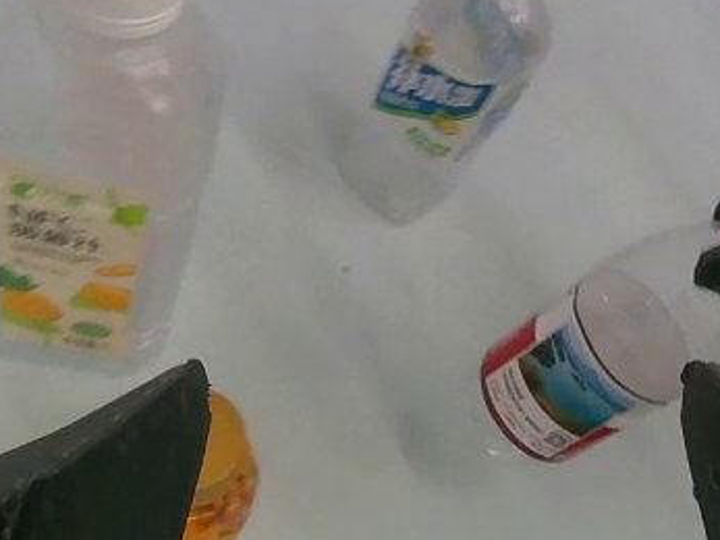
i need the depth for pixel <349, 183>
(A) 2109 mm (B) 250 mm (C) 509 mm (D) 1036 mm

(C) 509 mm

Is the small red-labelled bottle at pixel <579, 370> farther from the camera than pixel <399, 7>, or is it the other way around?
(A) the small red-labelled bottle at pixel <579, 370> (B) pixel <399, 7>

(B) pixel <399, 7>

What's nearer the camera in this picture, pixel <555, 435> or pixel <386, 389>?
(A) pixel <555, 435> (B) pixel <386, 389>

(A) pixel <555, 435>

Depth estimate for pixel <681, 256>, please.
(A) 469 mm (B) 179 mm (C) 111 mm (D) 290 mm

(D) 290 mm

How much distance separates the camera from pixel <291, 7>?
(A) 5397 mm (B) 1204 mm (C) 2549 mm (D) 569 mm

(D) 569 mm

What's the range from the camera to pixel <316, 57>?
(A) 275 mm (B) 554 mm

(B) 554 mm

